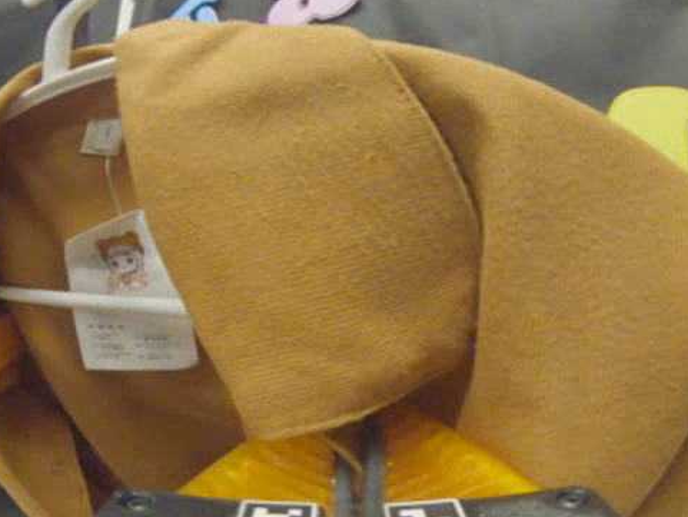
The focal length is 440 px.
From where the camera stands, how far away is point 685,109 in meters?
0.379

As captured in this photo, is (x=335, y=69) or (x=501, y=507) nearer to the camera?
(x=501, y=507)

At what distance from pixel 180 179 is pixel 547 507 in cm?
11.4

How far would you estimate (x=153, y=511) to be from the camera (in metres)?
0.064

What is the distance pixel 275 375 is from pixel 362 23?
74.7 cm

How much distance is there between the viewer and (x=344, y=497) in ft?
0.272

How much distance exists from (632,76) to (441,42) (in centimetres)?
29.8

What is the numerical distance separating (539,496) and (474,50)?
64.8cm

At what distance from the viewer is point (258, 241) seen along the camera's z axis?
9.6cm

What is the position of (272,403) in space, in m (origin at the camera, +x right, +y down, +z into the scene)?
(-0.017, 0.038, 0.095)

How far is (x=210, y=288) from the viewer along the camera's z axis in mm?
97

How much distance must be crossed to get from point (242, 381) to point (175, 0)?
3.342ft

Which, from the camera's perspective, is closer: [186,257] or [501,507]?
[501,507]

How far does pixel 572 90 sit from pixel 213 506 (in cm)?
62.3

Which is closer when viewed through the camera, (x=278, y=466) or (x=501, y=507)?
(x=501, y=507)

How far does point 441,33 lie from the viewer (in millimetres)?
570

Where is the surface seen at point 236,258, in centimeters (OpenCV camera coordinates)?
(-2.4, 0.0, 9.6)

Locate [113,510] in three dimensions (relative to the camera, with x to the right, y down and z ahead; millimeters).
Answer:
(-47, 56, 61)

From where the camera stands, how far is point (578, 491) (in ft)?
0.216

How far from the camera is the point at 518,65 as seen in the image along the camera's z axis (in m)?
0.518

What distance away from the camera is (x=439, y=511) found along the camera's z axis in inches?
2.67
